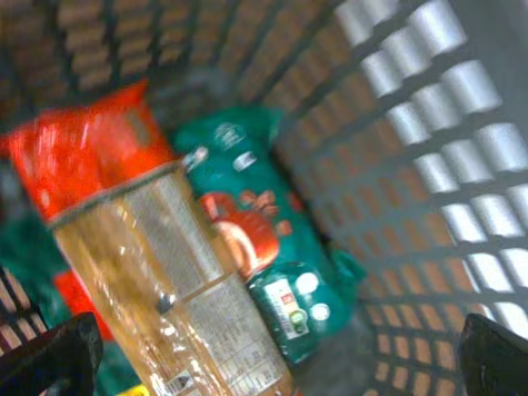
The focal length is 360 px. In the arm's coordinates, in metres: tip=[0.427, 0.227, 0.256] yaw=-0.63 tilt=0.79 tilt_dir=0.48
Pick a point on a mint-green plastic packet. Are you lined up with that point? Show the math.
Mint-green plastic packet: at (302, 289)
Going straight down, the gripper lands at: (184, 309)
Gap right in the image ≈ 0.085 m
Gap up in the image ≈ 0.014 m
Image right, in the arm's axes = (cos(yaw), sin(yaw)) = (cos(-0.63), sin(-0.63)) = (0.808, -0.589)
Image up, in the arm's axes = (-sin(yaw), cos(yaw)) = (0.589, 0.808)
Move = gap right × image right + gap up × image up = 0.085 × (0.808, -0.589) + 0.014 × (0.589, 0.808) = (0.077, -0.039) m
Target = tip + move = (0.427, 0.227) + (0.077, -0.039) = (0.504, 0.188) m
Length of the move = √(0.077² + (-0.039)²) = 0.086 m
Lined up (within 0.02 m)? 0.086 ≥ 0.02, so no
